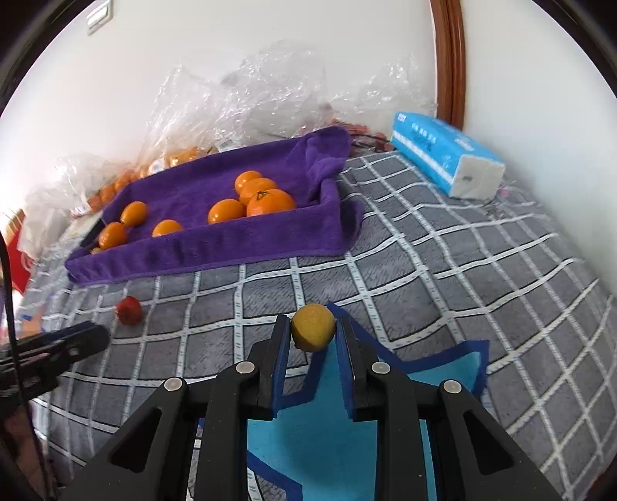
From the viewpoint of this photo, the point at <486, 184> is 20.8 centimetres away.
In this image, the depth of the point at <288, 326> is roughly 10.9 centimetres.
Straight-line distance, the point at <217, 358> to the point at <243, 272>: 7.3 centimetres.
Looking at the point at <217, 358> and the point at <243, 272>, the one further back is the point at <243, 272>.
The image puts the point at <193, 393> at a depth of 6.5 centimetres.
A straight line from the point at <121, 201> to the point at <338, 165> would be 33.8 centimetres long.
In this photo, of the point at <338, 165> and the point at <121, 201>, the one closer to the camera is the point at <338, 165>.
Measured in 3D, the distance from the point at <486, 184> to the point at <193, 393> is 31.1 centimetres.
